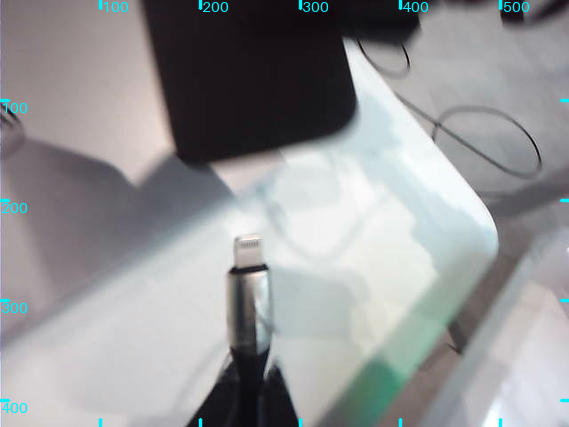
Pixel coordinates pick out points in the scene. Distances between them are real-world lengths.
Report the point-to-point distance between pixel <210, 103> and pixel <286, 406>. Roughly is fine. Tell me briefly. Straight-line distance, pixel <210, 103> to pixel <286, 406>: 119 mm.
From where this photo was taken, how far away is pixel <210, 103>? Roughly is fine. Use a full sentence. Pixel <210, 103> lies at roughly 160 mm from the camera.
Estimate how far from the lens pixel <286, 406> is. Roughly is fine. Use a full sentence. Pixel <286, 406> has a depth from the camera of 80 mm.
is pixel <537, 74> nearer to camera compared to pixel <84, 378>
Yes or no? no
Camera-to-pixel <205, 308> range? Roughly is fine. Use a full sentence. The distance between the lens and pixel <205, 308> is 262 mm.
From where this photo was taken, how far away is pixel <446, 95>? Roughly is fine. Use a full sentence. The camera's distance to pixel <446, 95> comes out to 1696 mm.
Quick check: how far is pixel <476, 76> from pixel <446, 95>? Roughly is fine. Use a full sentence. In the real scene, pixel <476, 76> and pixel <446, 95> are separated by 292 mm, point to point.
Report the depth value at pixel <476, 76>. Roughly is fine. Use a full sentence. The distance from the camera to pixel <476, 76> is 1862 mm.
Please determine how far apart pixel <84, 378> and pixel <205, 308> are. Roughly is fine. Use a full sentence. Taking depth into account, pixel <84, 378> and pixel <205, 308> are 76 mm apart.
